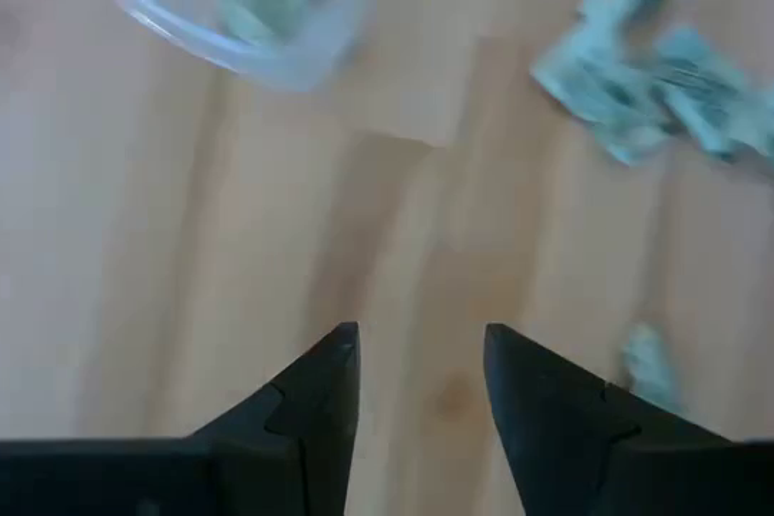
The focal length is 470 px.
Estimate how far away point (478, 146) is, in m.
0.188
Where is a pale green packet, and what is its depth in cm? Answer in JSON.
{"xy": [703, 86], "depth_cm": 17.9}
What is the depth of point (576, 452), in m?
0.066
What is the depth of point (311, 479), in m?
0.063
